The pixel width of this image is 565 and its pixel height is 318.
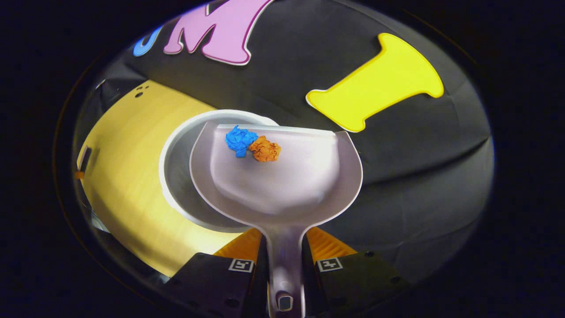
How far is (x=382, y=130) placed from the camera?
23.7 cm

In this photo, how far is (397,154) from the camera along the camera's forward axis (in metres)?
0.26

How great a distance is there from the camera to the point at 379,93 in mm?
173

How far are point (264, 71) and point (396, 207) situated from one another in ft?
1.75

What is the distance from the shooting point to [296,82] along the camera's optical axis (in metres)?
0.23

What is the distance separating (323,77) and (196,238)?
0.47 m

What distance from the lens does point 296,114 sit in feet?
1.03

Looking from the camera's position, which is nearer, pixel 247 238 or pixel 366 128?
pixel 247 238

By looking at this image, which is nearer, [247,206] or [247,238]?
[247,238]

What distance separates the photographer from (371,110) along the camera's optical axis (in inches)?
8.25

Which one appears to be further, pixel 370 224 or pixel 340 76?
pixel 370 224

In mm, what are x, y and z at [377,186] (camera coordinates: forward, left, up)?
(374, -300, -86)

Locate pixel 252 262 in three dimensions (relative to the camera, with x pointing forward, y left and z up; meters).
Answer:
(0.065, 0.019, -0.070)

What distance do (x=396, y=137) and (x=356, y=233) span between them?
0.40 metres

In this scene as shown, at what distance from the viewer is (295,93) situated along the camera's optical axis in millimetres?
259

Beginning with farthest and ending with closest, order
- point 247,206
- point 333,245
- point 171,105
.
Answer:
point 171,105 → point 247,206 → point 333,245

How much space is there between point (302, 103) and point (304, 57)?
118mm

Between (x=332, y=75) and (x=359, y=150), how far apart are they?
217 mm

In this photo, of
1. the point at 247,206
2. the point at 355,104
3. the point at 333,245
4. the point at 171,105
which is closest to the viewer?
the point at 333,245

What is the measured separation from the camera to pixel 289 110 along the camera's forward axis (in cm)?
31.1

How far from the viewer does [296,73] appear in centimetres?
21.4

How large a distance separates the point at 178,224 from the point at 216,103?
409 mm

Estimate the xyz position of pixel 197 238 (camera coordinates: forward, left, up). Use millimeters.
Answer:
(245, 208, -208)
